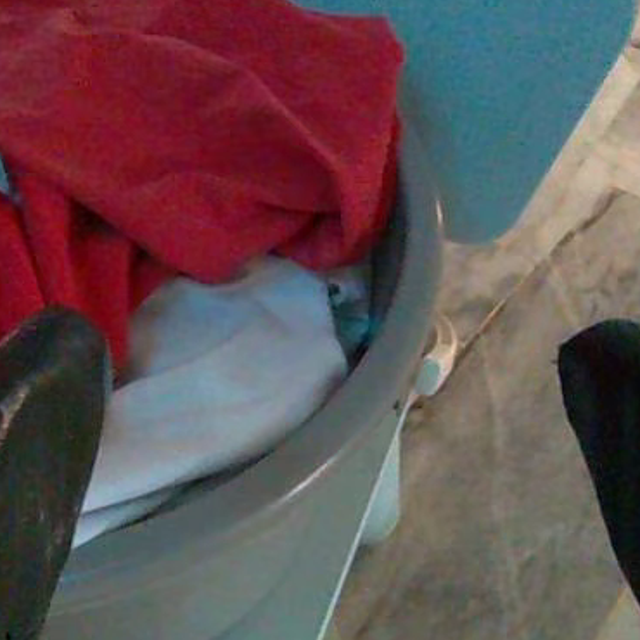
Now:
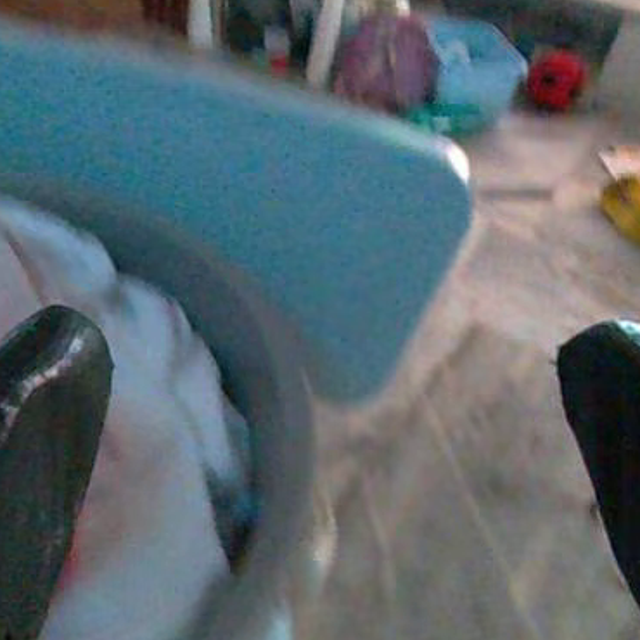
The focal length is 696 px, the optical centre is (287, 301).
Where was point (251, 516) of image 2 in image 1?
[368, 324]
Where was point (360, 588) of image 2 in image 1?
[468, 443]
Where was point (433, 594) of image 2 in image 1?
[542, 455]
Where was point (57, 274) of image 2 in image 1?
hidden
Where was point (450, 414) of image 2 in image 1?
[577, 280]
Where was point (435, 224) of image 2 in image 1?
[589, 32]
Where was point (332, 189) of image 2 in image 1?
out of view
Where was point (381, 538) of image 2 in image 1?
[492, 398]
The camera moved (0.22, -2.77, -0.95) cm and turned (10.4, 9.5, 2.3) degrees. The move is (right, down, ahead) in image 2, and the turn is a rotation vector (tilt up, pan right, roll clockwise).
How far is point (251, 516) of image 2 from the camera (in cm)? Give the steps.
Match in image 1: (368, 324)
Lens distortion: small
With the camera's turn undone = (368, 324) rotated by (-10.4, -9.5, -2.3) degrees = (256, 451)
Shift in y = 451 − 516 = -65 px
Pixels from centre = 451 − 301 = 150 px
Depth = (focal length × move down − pixels from centre × move ahead) / shift = (696 × (-2.77) − 150 × (-0.95)) / (-65) = (-1927.92 − (-142.5)) / (-65) = -1785.42 / (-65) = 27.5 cm
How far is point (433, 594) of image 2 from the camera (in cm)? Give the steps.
Match in image 1: (542, 455)
Lens distortion: small
With the camera's turn undone = (542, 455) rotated by (-10.4, -9.5, -2.3) degrees = (436, 575)
Shift in y = 575 − 594 = -19 px
Pixels from centre = 575 − 301 = 274 px
Depth = (focal length × move down − pixels from centre × move ahead) / shift = (696 × (-2.77) − 274 × (-0.95)) / (-19) = (-1927.92 − (-260.3)) / (-19) = -1667.62 / (-19) = 87.8 cm
